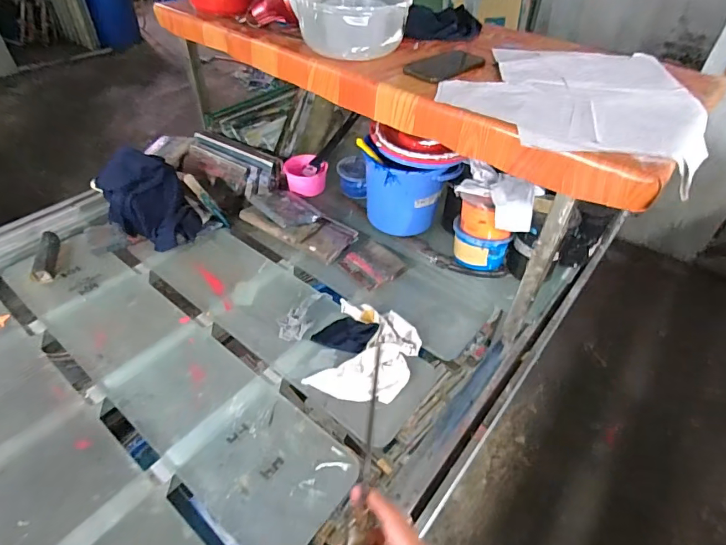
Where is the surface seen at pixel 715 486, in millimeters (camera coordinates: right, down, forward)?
(1229, 747, 1529)

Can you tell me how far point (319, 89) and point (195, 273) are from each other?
0.511 metres

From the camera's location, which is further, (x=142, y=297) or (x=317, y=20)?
(x=142, y=297)

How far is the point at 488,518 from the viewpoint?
58.35 inches

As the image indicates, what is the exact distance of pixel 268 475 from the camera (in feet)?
2.258

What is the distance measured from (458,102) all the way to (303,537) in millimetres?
712

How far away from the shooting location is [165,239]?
1.031 m

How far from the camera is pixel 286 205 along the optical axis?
104.9 cm

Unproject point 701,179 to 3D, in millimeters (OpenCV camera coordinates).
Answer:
(1630, -447, 2082)

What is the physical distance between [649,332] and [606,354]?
8.26 inches

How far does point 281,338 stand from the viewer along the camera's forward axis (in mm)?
875

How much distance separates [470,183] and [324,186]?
1.438ft

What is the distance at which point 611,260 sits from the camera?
2.058 metres

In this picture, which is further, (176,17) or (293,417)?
(176,17)

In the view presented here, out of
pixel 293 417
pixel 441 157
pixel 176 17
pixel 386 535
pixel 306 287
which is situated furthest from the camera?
pixel 176 17

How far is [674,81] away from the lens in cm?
79.9

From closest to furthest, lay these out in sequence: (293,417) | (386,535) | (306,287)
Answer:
(386,535) → (293,417) → (306,287)

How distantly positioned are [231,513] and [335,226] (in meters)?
0.662

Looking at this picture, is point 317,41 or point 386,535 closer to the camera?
point 386,535

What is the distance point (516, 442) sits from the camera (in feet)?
5.332

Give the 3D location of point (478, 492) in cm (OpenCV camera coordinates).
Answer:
(39.6, 75.7, 150.9)

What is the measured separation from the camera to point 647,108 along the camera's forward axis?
71.1 cm

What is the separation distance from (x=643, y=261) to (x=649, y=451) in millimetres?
851
